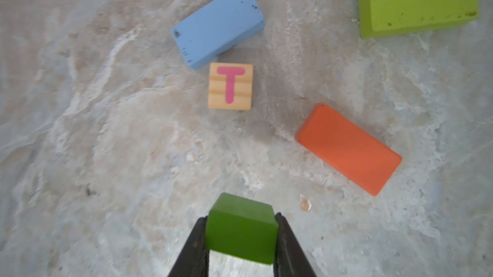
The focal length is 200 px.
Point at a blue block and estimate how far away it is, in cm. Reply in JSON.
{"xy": [228, 20], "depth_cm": 13.6}
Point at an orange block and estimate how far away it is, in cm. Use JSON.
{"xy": [327, 134], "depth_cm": 13.2}
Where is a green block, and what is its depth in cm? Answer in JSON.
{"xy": [425, 1], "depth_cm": 12.3}
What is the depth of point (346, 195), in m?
0.147
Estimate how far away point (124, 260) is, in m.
0.168
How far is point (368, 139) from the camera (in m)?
0.129
